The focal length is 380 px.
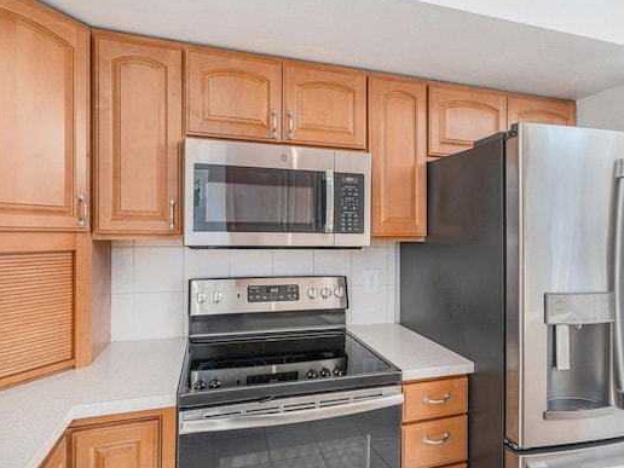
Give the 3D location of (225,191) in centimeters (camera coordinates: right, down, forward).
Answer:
(-34, -17, 151)

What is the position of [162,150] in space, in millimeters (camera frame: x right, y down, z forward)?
(-579, -325, 1511)

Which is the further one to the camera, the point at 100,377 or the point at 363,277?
the point at 363,277

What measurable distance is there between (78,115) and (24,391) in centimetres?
92

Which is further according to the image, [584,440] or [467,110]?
[467,110]

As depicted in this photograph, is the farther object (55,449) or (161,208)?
(161,208)

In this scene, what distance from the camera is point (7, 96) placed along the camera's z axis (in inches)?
46.0

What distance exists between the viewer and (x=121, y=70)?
1.46m

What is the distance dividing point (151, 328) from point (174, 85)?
1.07 meters

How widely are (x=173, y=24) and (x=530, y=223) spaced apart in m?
1.44

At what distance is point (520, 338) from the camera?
4.05 ft

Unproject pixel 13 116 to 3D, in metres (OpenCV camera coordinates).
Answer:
(-0.90, -0.35, 1.18)

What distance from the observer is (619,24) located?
4.74ft

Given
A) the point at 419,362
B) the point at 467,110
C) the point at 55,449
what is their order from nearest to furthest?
the point at 55,449, the point at 419,362, the point at 467,110

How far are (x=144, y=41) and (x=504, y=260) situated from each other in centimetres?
155

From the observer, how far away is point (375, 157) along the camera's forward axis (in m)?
1.75

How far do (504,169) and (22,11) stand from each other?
5.33ft

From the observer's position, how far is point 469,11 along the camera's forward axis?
1.28 meters

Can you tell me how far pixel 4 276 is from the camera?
3.96 feet

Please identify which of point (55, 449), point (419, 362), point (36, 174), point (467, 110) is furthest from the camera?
point (467, 110)

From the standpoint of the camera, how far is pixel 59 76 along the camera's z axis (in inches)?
51.8

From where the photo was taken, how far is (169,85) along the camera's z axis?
59.5 inches

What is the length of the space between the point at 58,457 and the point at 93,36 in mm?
1384
